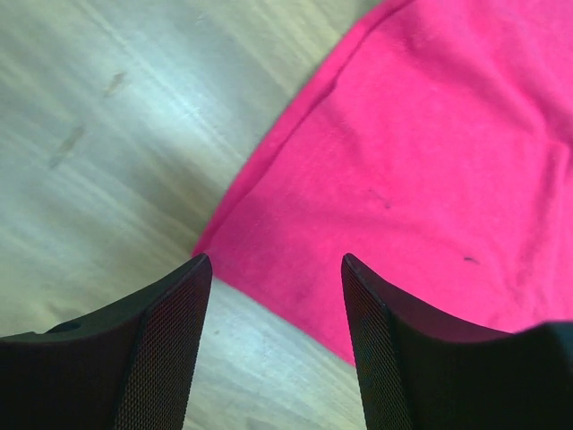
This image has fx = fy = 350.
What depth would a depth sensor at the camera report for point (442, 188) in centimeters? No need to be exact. ~22 centimetres
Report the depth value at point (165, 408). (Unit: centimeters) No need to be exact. ~9 centimetres
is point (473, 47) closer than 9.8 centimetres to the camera Nope
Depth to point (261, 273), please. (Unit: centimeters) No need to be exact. ~19 centimetres
